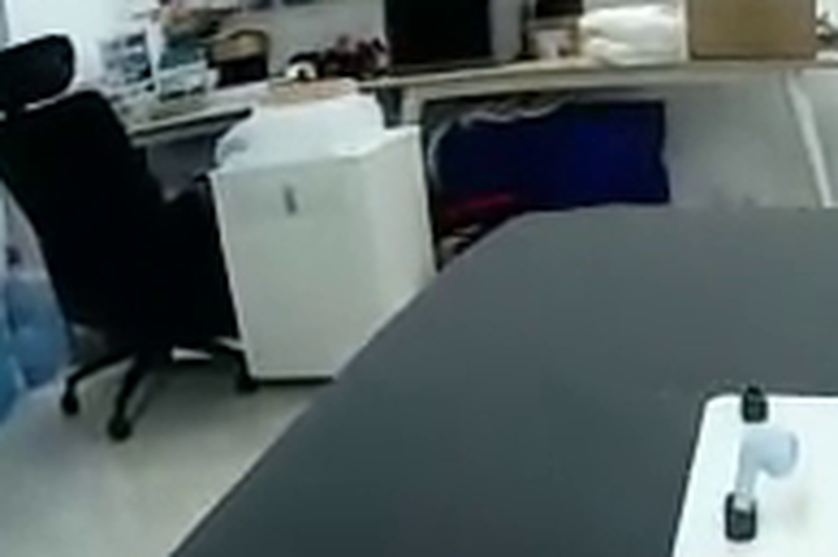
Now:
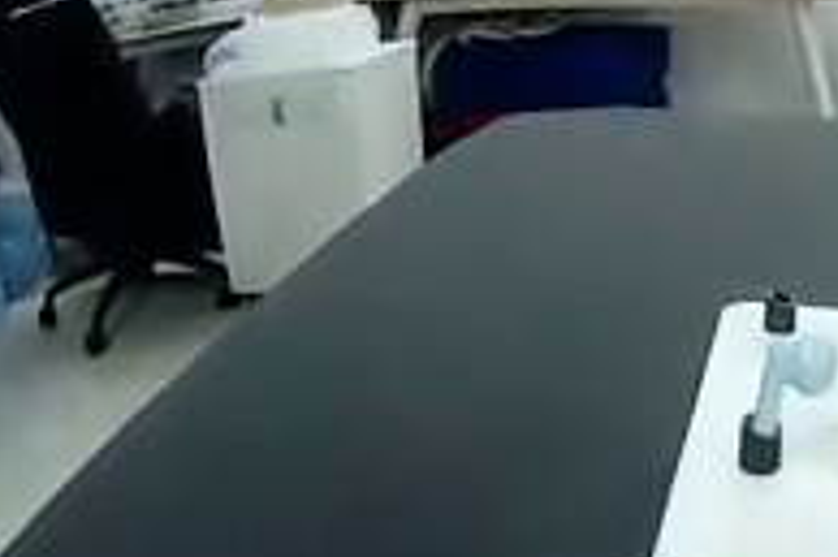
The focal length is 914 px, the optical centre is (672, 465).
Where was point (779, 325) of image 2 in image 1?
[753, 415]
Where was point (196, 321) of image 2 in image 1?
[217, 407]
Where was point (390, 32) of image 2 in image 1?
[394, 119]
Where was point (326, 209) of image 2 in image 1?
[341, 298]
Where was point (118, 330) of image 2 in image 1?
[140, 415]
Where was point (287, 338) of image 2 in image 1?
[342, 438]
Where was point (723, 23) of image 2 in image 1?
[716, 96]
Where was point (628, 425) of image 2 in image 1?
[635, 504]
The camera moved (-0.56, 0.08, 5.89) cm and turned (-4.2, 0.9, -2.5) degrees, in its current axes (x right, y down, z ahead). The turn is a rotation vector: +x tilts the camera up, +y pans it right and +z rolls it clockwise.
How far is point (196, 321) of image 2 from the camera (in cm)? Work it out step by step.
Match in image 1: (217, 407)
Lens distortion: too large to triangulate
Estimated depth ≈ 219.4 cm
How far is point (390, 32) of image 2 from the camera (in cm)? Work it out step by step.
Match in image 1: (394, 119)
Lens distortion: too large to triangulate
Estimated depth ≈ 239.8 cm
